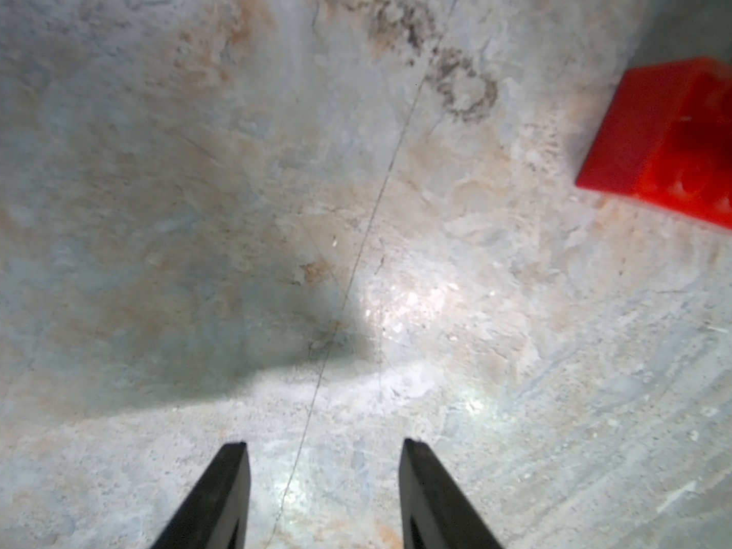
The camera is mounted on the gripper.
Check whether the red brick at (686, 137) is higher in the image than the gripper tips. yes
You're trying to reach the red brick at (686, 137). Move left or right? right
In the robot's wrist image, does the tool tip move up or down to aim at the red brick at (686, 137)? up
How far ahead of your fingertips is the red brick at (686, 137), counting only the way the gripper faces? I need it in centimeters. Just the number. 2.9
